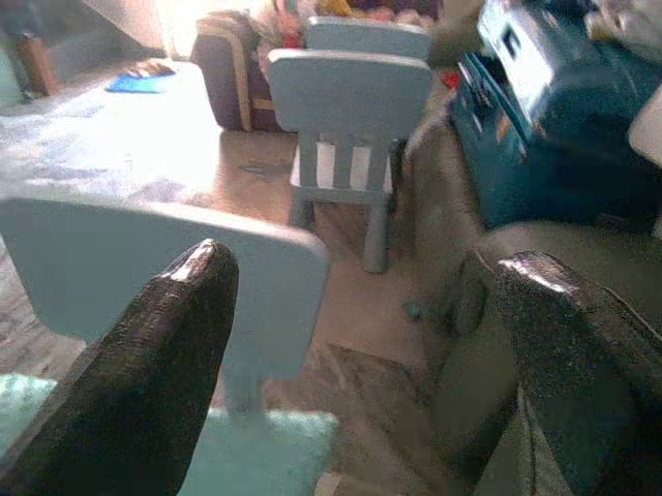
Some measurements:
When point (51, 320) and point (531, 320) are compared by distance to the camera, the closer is point (531, 320).
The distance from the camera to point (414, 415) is 96.6 cm.
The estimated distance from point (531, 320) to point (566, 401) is 1.6 cm.
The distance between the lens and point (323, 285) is 43.8 cm.
